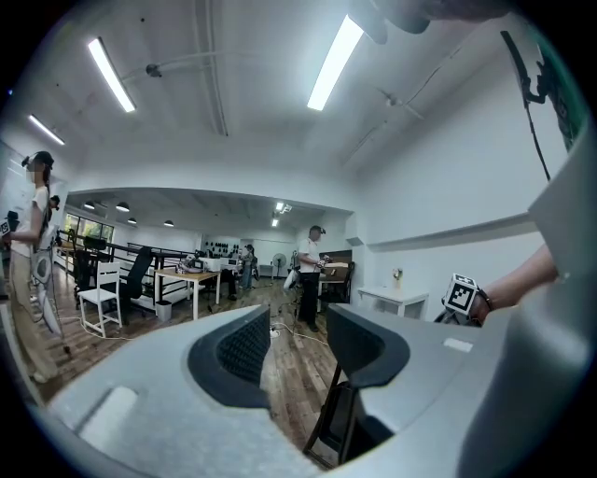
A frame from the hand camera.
<question>is the spot at pixel column 213, row 262 closer than 5 meters to the camera</question>
<answer>Yes.</answer>
<question>is the spot at pixel column 330, row 365 closer than 0.5 meters to the camera</question>
<answer>No.</answer>
<question>is the spot at pixel column 404, row 199 closer than 3.4 meters to the camera</question>
<answer>Yes.</answer>
<question>is the spot at pixel column 378, row 124 closer than 0.8 meters to the camera</question>
<answer>No.</answer>
<question>is the spot at pixel column 173, row 271 closer than 0.85 meters to the camera</question>
<answer>No.</answer>
<question>is the spot at pixel column 266, row 122 closer than 4 meters to the camera</question>
<answer>Yes.</answer>
